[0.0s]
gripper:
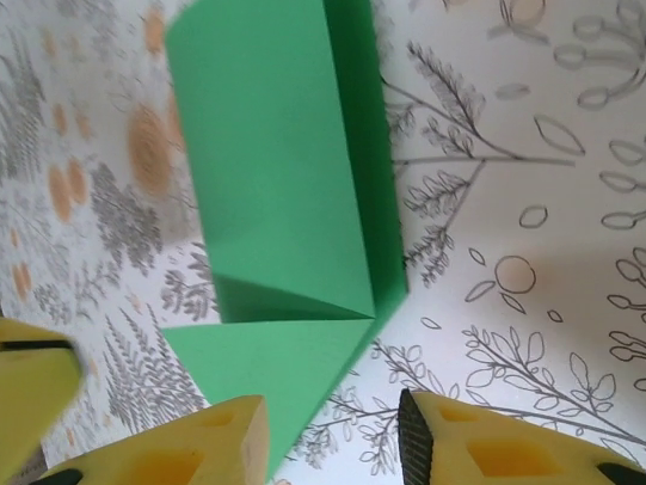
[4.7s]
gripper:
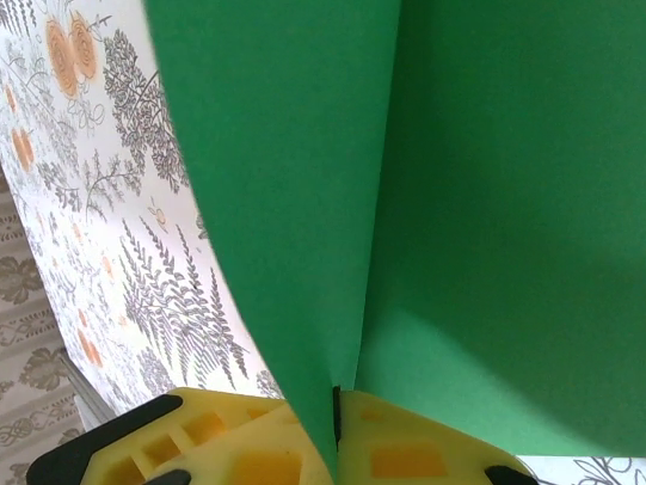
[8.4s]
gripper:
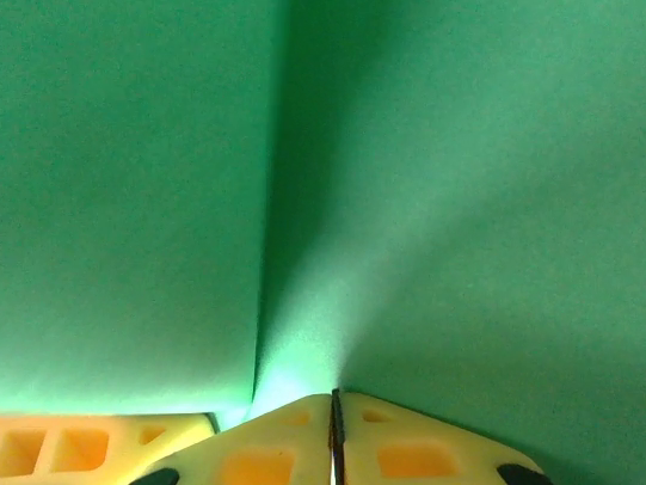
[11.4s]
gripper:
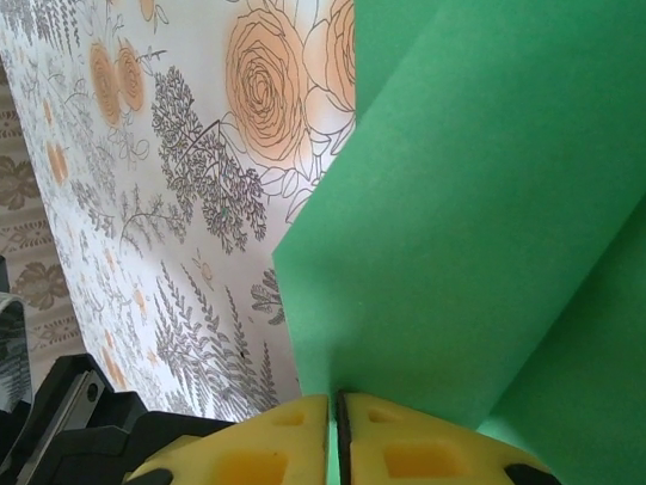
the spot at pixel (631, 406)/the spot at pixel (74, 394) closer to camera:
The spot at pixel (631, 406)
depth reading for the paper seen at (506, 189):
7 centimeters
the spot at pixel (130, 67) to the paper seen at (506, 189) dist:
18 centimeters
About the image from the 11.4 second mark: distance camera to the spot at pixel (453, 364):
8 centimeters
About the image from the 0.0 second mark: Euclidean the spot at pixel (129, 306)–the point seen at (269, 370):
15 centimeters
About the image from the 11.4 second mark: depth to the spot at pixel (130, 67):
20 centimeters
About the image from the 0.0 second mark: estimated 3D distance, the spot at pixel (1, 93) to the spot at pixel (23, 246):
14 centimeters
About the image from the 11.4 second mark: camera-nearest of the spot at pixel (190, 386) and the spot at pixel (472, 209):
The spot at pixel (472, 209)
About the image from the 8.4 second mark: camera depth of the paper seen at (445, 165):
7 centimeters
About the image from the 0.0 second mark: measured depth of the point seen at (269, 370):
15 centimeters
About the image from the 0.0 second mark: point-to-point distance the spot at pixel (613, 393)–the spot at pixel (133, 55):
21 centimeters
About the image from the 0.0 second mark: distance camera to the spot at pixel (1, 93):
37 centimeters
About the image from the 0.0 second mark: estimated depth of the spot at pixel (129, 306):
27 centimeters
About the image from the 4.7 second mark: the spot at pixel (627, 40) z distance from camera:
6 centimeters
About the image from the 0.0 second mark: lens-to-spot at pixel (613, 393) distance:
9 centimeters
